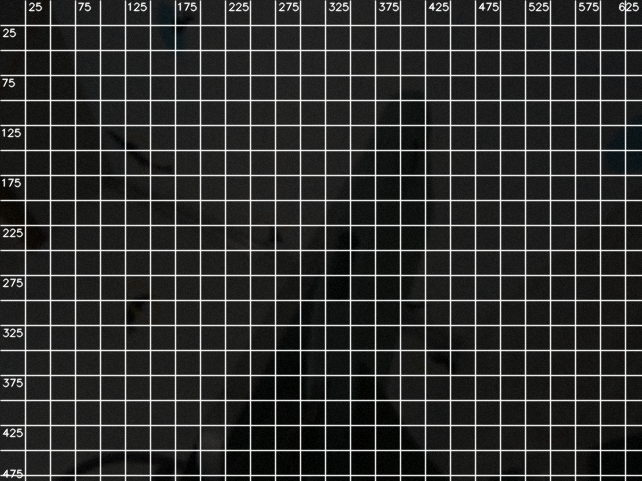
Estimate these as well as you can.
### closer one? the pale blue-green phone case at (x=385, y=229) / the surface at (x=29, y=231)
The pale blue-green phone case at (x=385, y=229).

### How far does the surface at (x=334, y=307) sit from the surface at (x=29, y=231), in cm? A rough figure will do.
246cm.

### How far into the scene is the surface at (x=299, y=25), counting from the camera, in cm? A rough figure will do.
51cm.

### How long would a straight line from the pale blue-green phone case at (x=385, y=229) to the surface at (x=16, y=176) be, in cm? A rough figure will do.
219cm.

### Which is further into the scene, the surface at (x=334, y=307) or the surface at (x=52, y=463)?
The surface at (x=52, y=463).

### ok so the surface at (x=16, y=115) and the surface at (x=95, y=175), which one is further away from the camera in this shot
The surface at (x=95, y=175).

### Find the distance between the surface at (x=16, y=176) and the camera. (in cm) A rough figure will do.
176cm.

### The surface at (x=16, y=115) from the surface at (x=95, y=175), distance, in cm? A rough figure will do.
51cm.

